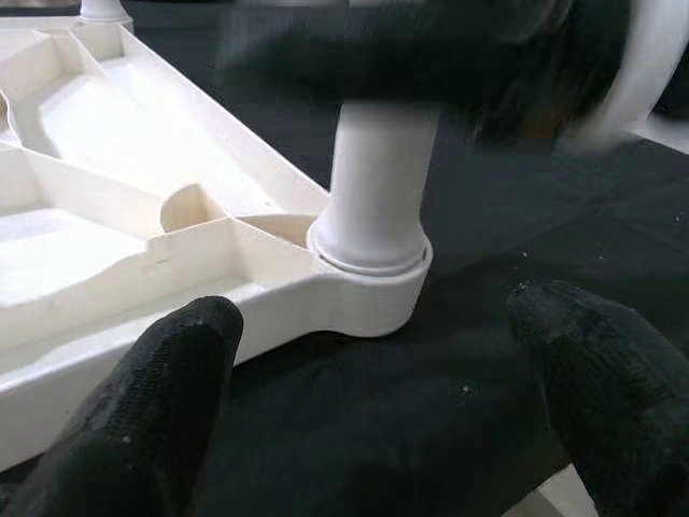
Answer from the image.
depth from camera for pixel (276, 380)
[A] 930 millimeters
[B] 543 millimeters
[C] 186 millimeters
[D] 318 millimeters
C
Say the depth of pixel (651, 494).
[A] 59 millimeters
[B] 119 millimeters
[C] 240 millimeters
A
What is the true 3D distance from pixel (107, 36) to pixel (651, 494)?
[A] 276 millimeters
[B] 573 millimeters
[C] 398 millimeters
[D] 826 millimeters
B
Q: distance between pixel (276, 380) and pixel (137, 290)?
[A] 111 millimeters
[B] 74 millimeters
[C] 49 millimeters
B
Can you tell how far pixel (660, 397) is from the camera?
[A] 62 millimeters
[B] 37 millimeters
A
